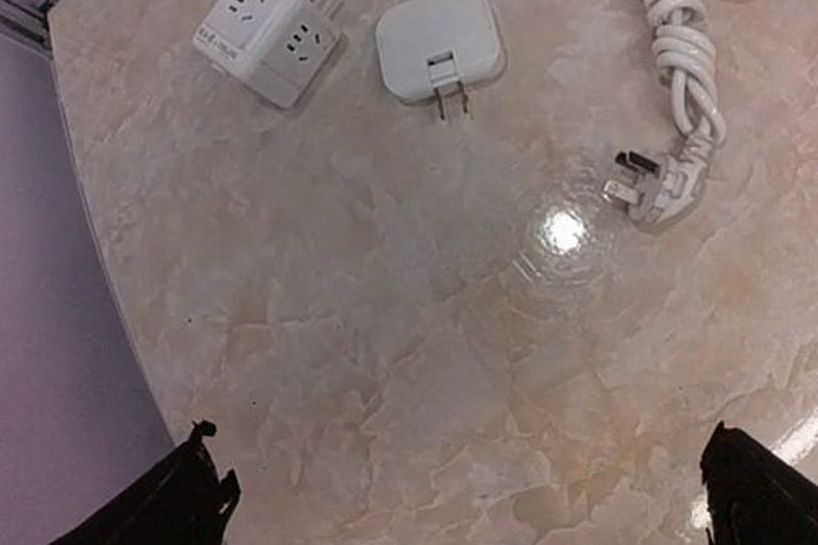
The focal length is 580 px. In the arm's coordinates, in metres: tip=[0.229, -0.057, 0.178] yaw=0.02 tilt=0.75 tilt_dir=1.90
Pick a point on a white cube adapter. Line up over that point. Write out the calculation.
White cube adapter: at (440, 44)
Where the gripper would land: (563, 382)
Offset right in the picture ≈ -0.052 m
Offset up in the picture ≈ 0.172 m
Picture right, in the arm's axes = (cos(yaw), sin(yaw)) = (cos(0.02), sin(0.02)) = (1.000, 0.020)
Picture up, in the arm's axes = (-sin(yaw), cos(yaw)) = (-0.020, 1.000)
Move = offset right × picture right + offset up × picture up = -0.052 × (1.000, 0.020) + 0.172 × (-0.020, 1.000) = (-0.055, 0.171) m
Goal = tip + move = (0.229, -0.057) + (-0.055, 0.171) = (0.174, 0.114) m
Distance to move = √((-0.055)² + 0.171²) = 0.180 m
Already lined up (within 0.02 m)? 0.180 ≥ 0.02, so no
